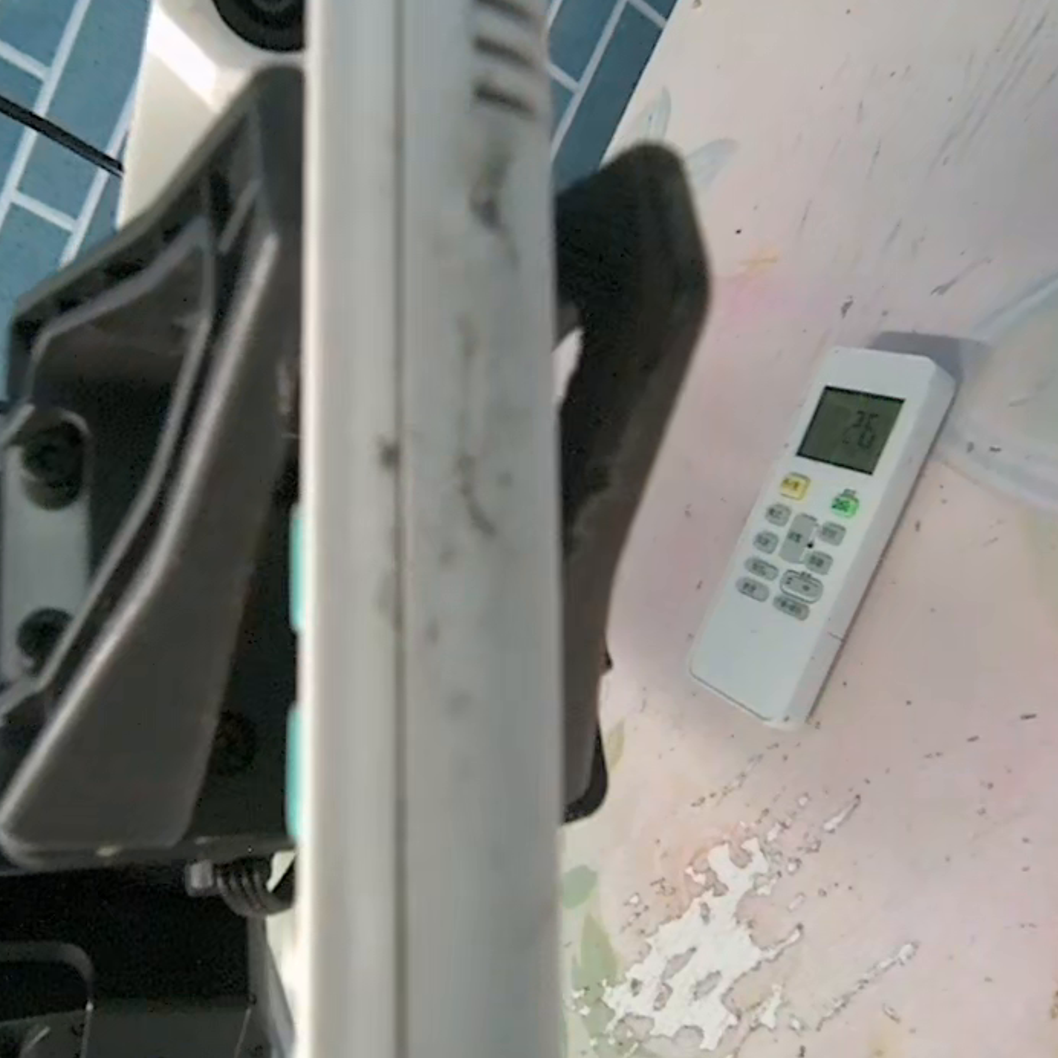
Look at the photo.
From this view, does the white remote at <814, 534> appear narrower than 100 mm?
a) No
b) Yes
b) Yes
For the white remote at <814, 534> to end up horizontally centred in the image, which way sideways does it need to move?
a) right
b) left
b) left
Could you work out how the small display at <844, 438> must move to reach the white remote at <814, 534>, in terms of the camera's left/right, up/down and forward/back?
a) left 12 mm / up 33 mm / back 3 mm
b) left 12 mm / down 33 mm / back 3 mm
b) left 12 mm / down 33 mm / back 3 mm
